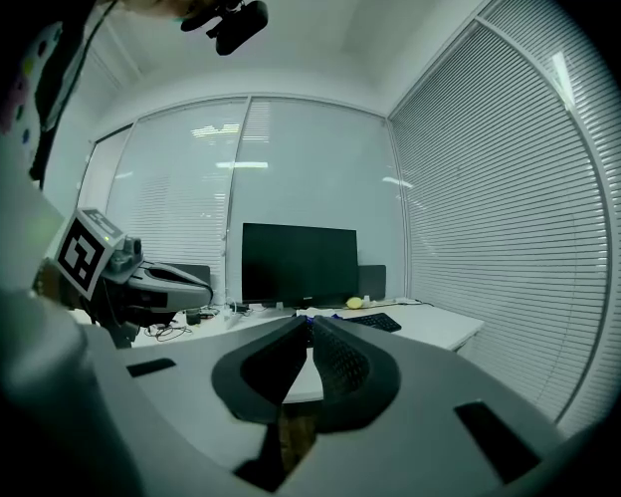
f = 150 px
1. Depth-wise, which is further back, the keyboard at column 371, row 322 or the spot at column 201, row 137?
The spot at column 201, row 137
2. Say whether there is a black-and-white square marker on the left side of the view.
Yes, there is.
3. Estimate how far the keyboard at column 371, row 322 lies from the spot at column 238, row 257 in the physical scene. Report lengths in millimeters.
789 millimeters
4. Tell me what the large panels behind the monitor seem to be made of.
They seem to be made of glass set in thin frames.
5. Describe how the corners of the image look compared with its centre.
The corners fade to black, while the centre is brighter.
